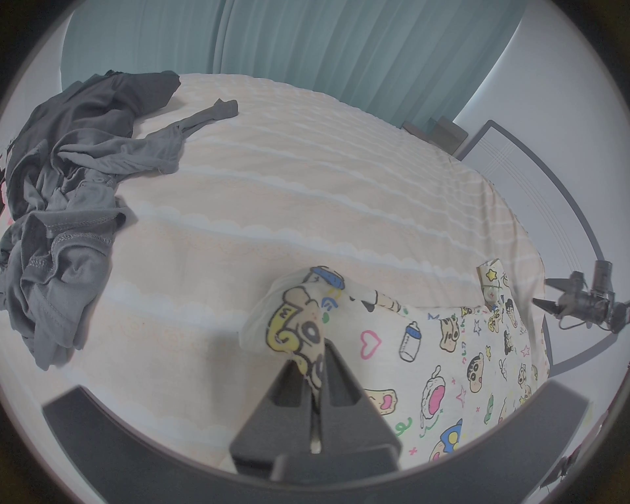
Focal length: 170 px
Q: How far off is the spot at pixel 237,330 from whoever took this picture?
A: 100 millimeters
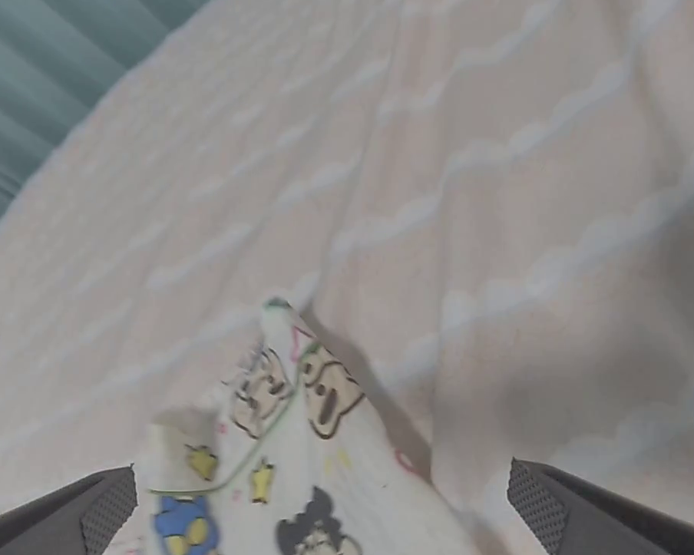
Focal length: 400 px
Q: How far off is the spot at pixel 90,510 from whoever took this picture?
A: 66 millimeters
